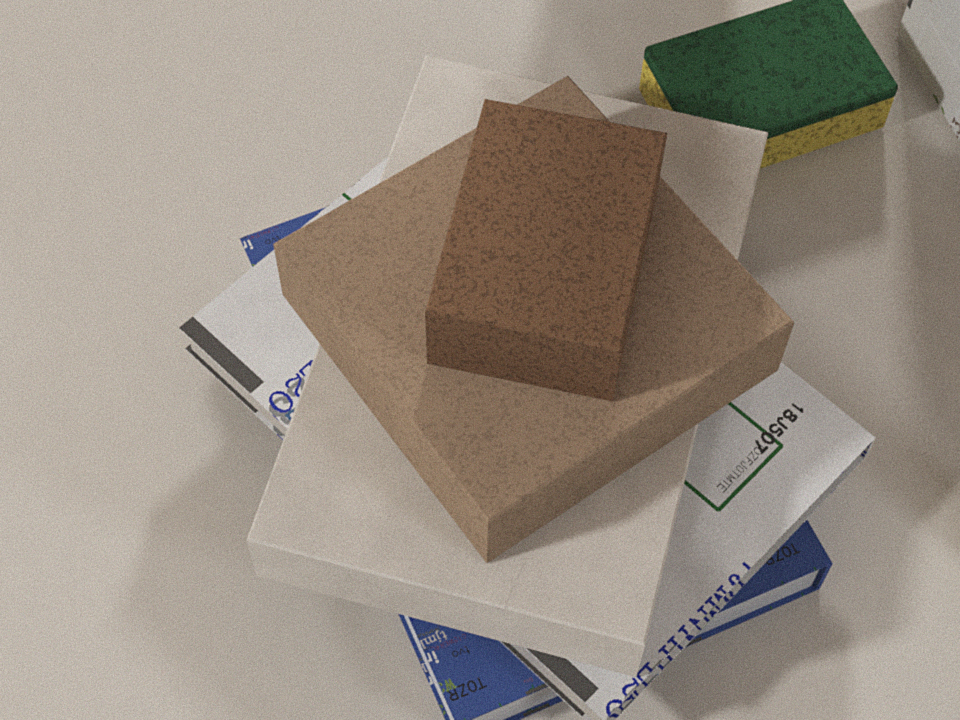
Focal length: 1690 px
Question: Which has more distance from the camera: the box at (545, 249) or the sponge at (776, 76)?
Answer: sponge

Question: If I'm looking through this camera, how far away is the spot at (507, 320) (cm)? Digits only.
Answer: 48.0

Question: Check: the spot at (481, 504) nearer than 110 cm to camera?
Answer: Yes

Question: From where the camera sits, does the spot at (14, 129) lie nearer than the spot at (256, 383)?
Answer: No

Question: What's the camera's distance to the spot at (341, 171) (cm)? Digits only.
Answer: 67.0

